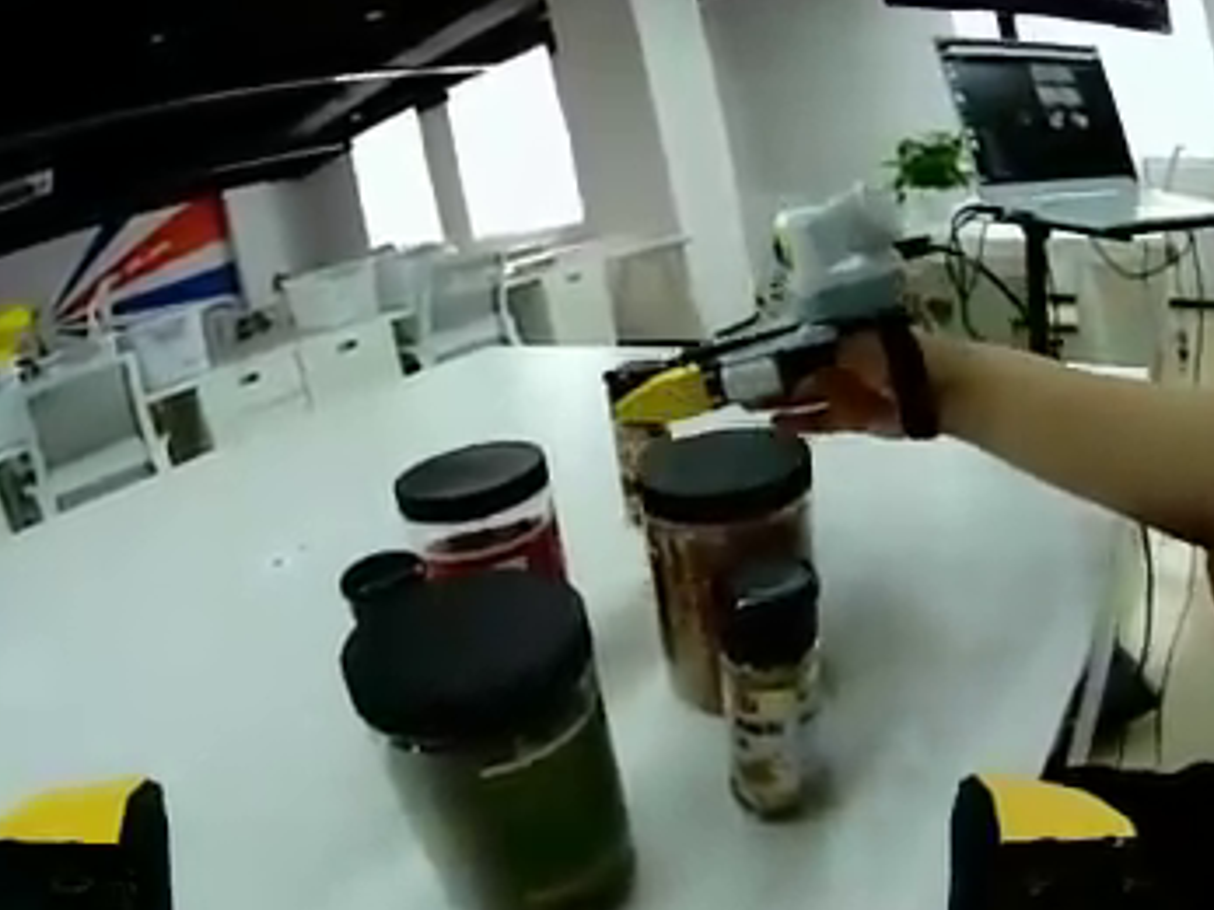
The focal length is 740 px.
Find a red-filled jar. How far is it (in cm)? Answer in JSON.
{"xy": [474, 502], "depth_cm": 36.3}
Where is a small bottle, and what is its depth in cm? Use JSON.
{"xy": [767, 635], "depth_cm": 24.3}
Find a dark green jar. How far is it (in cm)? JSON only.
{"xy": [474, 677], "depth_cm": 21.1}
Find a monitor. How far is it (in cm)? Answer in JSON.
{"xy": [1040, 117], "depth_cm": 82.8}
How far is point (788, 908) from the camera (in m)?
0.22
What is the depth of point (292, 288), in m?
2.87
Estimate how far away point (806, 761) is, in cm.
26.2
